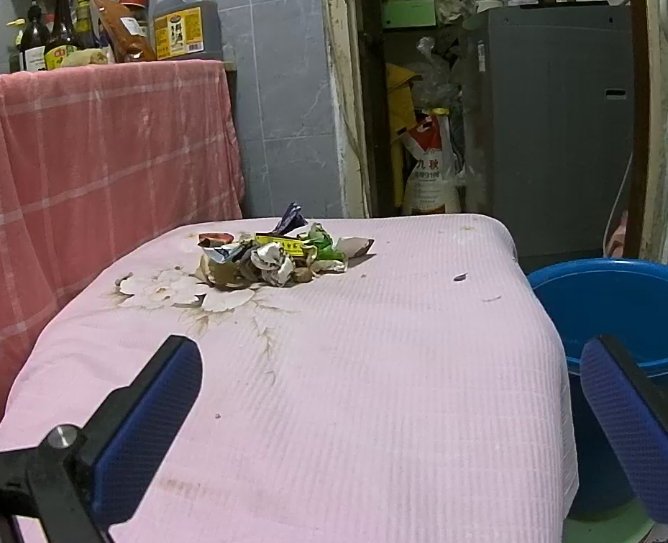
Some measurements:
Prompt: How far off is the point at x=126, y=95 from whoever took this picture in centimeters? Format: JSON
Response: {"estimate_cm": 51.5}

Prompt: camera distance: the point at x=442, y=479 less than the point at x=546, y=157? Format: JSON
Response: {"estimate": true}

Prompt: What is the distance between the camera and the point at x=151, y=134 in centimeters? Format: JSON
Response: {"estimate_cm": 58.3}

